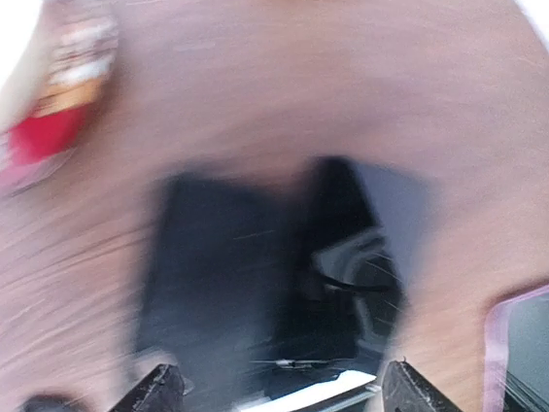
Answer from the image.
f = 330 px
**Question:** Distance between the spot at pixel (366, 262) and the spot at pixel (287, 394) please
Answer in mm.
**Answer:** roughly 87 millimetres

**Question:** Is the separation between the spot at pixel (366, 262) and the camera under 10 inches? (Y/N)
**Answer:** Y

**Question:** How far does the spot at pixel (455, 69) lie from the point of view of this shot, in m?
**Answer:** roughly 0.172 metres

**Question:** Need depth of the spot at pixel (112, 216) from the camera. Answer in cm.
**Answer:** roughly 18.2 centimetres

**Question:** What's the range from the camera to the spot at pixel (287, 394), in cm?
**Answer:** roughly 16.6 centimetres

